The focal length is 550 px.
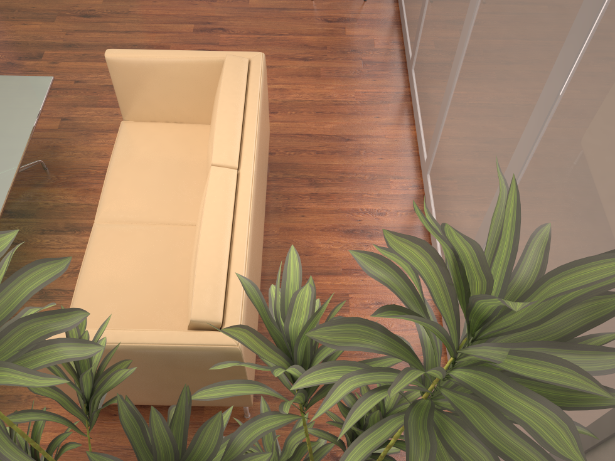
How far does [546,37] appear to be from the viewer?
6.11 feet

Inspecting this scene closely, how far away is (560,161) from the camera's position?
1712 mm

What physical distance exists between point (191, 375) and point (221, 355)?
0.24 m

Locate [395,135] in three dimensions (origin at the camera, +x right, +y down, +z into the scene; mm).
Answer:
(600, -644, 3881)

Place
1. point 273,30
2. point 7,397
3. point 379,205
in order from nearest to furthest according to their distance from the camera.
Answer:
point 7,397 < point 379,205 < point 273,30

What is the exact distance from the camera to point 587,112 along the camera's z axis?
1.56m

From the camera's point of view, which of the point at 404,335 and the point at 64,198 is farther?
the point at 64,198

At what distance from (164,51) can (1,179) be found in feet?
3.54

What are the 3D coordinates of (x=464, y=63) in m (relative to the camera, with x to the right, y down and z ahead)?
(0.76, -0.81, 2.79)

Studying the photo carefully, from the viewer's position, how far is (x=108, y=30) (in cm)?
455

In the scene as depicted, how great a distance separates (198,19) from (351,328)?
4.18 m

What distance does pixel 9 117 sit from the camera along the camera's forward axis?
122 inches

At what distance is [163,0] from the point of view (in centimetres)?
481

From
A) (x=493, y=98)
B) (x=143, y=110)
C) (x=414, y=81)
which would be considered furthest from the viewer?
(x=414, y=81)

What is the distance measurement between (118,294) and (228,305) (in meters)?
0.73

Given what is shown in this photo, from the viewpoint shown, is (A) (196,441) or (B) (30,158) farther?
(B) (30,158)

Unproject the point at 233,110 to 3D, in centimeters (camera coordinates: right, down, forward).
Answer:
(-36, -58, 276)

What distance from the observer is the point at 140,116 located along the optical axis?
10.9 feet

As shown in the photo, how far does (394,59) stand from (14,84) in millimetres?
2643

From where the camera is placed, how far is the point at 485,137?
2.43 metres

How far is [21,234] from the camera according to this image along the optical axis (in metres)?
3.31

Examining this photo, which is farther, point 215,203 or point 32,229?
point 32,229

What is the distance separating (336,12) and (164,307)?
126 inches
